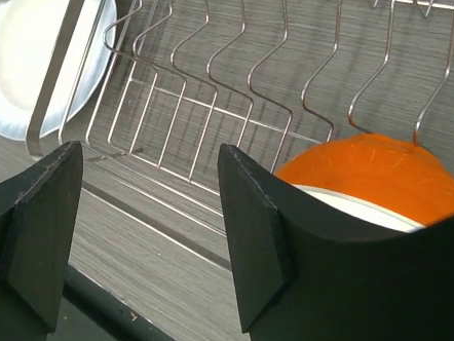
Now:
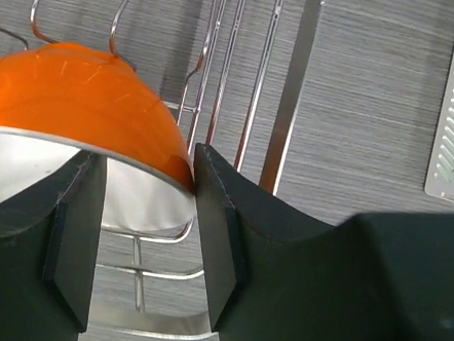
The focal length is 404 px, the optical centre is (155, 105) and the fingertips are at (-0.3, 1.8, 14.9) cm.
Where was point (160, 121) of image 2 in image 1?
out of view
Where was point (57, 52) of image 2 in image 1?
[367, 142]
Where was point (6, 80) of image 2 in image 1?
[329, 161]
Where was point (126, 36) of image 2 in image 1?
[425, 125]
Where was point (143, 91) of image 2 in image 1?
[445, 178]
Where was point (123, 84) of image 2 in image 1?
[426, 170]
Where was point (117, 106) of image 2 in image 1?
[422, 187]
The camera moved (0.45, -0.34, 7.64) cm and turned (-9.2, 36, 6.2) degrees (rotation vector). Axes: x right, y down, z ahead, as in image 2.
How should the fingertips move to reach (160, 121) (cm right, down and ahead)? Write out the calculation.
In image 1: out of view, so can't triangulate
Depth ≈ 14.5 cm
Right of the camera = (x - centre x) · depth / focal length = (160 - 155) · 14.5 / 404 = 0.2 cm
Down from the camera = (y - centre y) · depth / focal length = (121 - 105) · 14.5 / 404 = 0.6 cm
Offset = (right, down, depth) - fingertips = (0.2, 0.6, 14.5) - (-0.3, 1.8, 14.9) = (0.5, -1.2, -0.4) cm
Is that point where the fingertips would close? maybe
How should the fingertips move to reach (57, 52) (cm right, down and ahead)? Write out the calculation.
In image 1: (367, 142)
Lens distortion: too large to triangulate
Depth ≈ 14.7 cm
Right of the camera = (x - centre x) · depth / focal length = (57 - 155) · 14.7 / 404 = -3.6 cm
Down from the camera = (y - centre y) · depth / focal length = (52 - 105) · 14.7 / 404 = -1.9 cm
Offset = (right, down, depth) - fingertips = (-3.6, -1.9, 14.7) - (-0.3, 1.8, 14.9) = (-3.3, -3.7, -0.2) cm
Is that point where the fingertips would close? no
